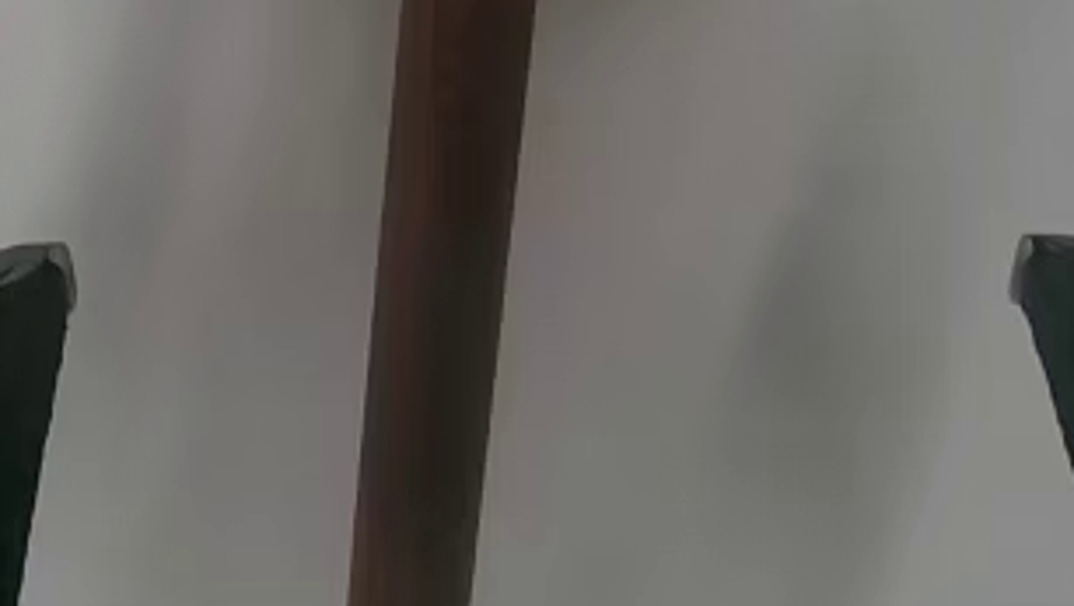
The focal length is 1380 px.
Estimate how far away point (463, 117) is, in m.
0.12
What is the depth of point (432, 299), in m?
0.12
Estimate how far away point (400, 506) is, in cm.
12.1
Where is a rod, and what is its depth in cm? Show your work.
Position in the image: (435, 369)
Opposite edges: (372, 348), (494, 359)
Apparent span = √((494 − 372)² + (359 − 348)²) = 122 px
True span ≈ 1.1 cm
Distance from the camera = focal length × true span ÷ apparent span = 1380 × 1.1 ÷ 122 = 12.4 cm
